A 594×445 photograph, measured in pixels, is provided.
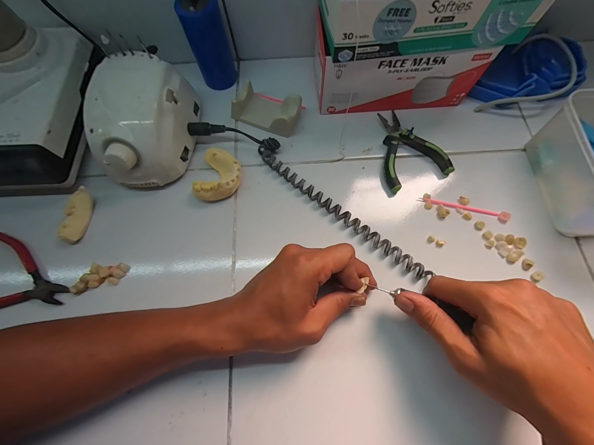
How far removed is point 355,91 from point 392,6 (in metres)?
0.098

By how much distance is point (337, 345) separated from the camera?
0.263 m

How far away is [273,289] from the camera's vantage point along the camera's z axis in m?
0.215

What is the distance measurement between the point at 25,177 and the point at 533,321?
486 mm

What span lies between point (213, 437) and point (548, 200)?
1.494 ft

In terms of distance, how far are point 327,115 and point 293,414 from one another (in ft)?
1.172

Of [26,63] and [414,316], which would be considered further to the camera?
[26,63]

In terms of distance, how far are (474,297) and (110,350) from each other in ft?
0.973

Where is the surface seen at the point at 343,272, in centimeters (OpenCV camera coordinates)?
(4.3, 4.6, 23.2)

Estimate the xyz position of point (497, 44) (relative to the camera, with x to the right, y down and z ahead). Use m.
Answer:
(0.219, -0.195, 0.274)

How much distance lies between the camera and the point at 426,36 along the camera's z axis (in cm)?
25.7

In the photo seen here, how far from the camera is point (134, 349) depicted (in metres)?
0.205

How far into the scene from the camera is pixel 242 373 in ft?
0.837

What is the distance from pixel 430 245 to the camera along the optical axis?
0.970ft

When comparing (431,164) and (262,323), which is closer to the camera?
(262,323)

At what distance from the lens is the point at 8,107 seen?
0.268 metres

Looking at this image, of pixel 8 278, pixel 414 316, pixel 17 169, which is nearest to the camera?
pixel 414 316

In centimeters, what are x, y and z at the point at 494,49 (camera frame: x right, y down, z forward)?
(22.1, -19.3, 28.1)

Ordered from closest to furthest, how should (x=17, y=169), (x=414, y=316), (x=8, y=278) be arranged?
(x=414, y=316) → (x=17, y=169) → (x=8, y=278)

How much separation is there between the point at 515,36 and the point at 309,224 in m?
0.298

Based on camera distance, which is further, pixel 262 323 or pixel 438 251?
pixel 438 251

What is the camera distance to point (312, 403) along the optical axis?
0.247m

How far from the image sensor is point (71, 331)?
8.49 inches
